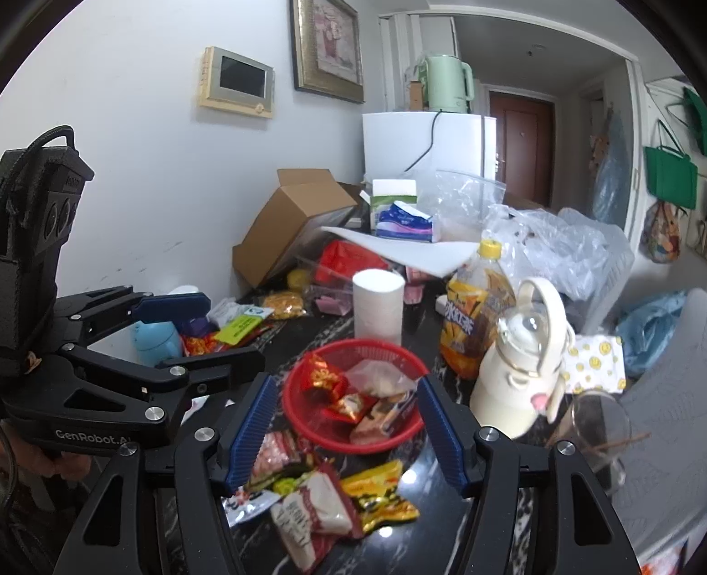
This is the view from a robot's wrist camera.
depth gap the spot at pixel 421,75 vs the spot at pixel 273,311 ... 43 centimeters
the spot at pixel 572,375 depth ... 31 centimeters
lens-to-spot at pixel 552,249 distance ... 62 centimeters
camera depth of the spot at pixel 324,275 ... 58 centimeters
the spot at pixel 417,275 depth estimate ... 61 centimeters
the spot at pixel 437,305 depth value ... 54 centimeters
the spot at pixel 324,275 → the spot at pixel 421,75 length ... 105 centimeters
